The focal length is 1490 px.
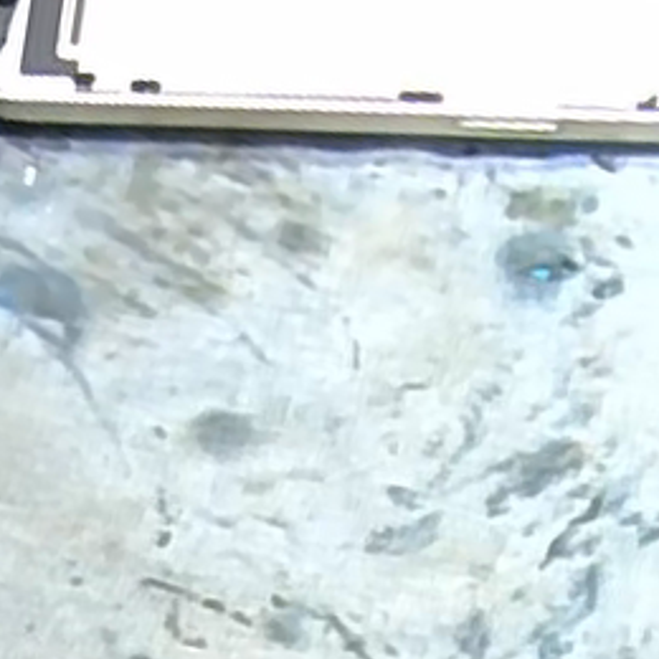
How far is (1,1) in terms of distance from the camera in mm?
265

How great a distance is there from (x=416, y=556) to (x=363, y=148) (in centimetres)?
7.2

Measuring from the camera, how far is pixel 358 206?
0.837 feet

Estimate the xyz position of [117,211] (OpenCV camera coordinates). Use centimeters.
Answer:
(-3.6, -2.0, 25.9)

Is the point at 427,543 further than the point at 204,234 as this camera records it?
No

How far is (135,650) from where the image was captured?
0.743 ft

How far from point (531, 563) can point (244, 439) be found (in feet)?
0.165

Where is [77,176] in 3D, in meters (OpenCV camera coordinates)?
(-0.043, -0.026, 0.262)

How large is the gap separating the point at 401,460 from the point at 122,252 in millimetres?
61

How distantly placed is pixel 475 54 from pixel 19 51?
0.254 feet

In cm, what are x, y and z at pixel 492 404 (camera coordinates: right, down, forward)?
(2.6, 1.2, 23.9)

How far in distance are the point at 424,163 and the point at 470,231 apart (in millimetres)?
15

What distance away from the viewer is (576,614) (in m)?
0.222

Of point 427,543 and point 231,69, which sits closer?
point 427,543

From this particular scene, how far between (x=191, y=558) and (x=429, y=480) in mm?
40

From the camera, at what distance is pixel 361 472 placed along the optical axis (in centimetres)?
23.6

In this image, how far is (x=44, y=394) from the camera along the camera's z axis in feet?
0.806

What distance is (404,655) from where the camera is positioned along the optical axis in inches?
8.73

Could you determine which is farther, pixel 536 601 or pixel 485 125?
pixel 485 125

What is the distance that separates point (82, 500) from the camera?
0.777 feet

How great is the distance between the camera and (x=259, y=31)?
10.18 inches
